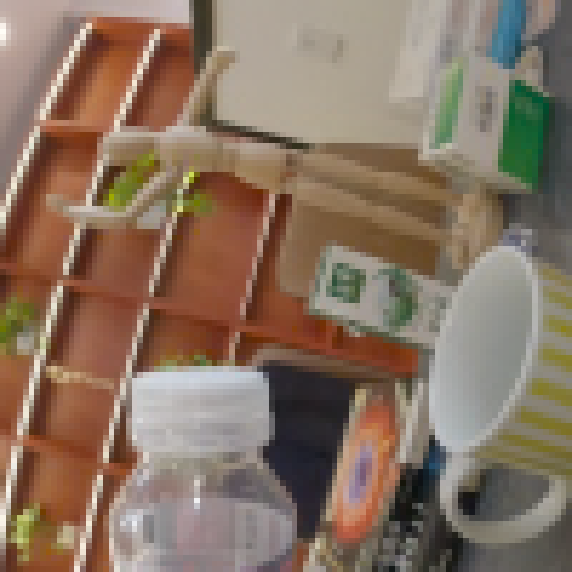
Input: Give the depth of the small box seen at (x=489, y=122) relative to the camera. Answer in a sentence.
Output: The small box seen at (x=489, y=122) lies at roughly 32.2cm from the camera.
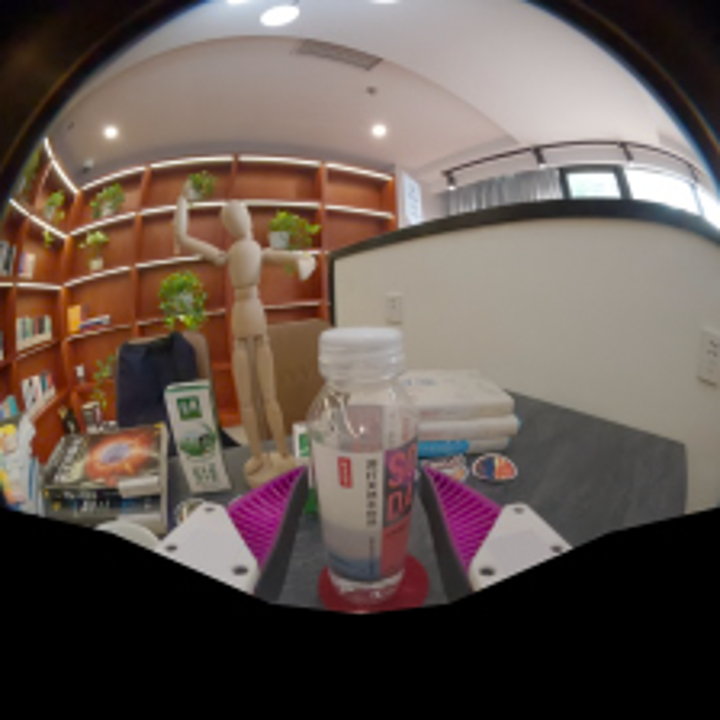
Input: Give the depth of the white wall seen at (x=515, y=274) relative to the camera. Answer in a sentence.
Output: The white wall seen at (x=515, y=274) lies at roughly 53.5cm from the camera.
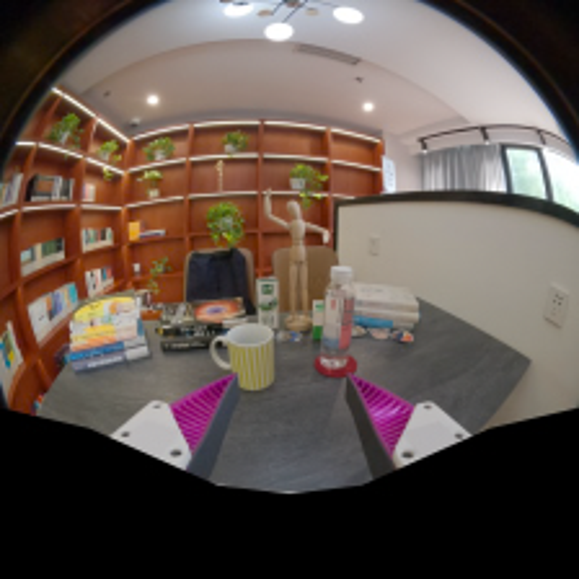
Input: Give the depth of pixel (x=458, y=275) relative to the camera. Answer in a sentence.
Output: Pixel (x=458, y=275) lies at roughly 60.5cm from the camera.
